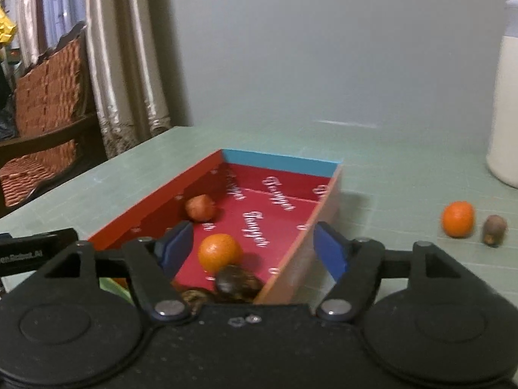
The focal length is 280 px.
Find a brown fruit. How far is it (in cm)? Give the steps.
Location: (200, 209)
Edges: (187, 214), (215, 204)
Apparent span = sqrt((215 - 187)**2 + (214 - 204)**2) = 30 px
Actual span ~ 3.3 cm
Distance from the camera = focal length * actual span / apparent span = 280 * 3.3 / 30 = 30.8 cm
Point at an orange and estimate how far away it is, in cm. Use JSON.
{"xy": [219, 250], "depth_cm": 22.9}
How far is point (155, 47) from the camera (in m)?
0.728
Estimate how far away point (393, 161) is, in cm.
40.3
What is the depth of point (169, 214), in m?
0.297
